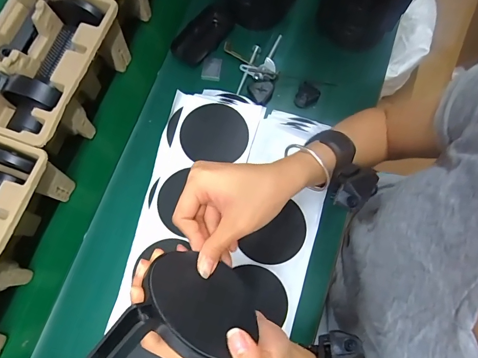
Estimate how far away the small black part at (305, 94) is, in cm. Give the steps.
Edge pixels: (312, 83), (300, 108)
Actual size ≈ 4.4 cm
Apparent size = √((312 − 300)² + (108 − 83)²) = 28 px
Focal length ≈ 330 px
Depth = focal length × actual size ÷ apparent size = 330 × 4.4 ÷ 28 = 51.9 cm
